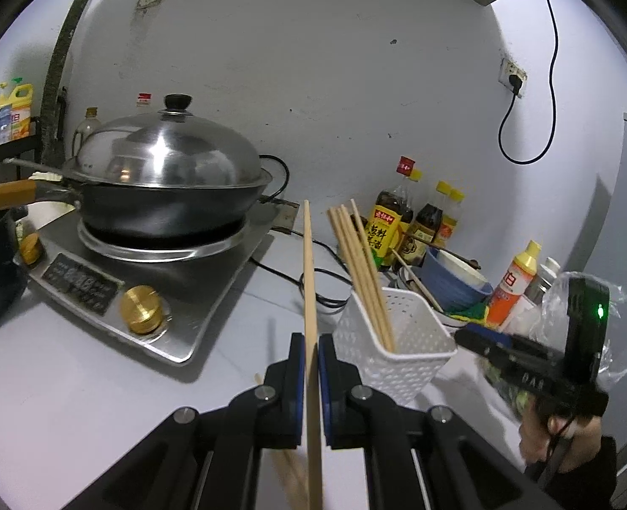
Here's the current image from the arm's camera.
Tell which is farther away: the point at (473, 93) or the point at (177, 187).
The point at (473, 93)
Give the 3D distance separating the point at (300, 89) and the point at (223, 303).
Roughly 476 millimetres
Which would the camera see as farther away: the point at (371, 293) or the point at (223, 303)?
The point at (223, 303)
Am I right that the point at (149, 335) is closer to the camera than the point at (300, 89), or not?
Yes
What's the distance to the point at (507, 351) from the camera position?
Roughly 161 millimetres
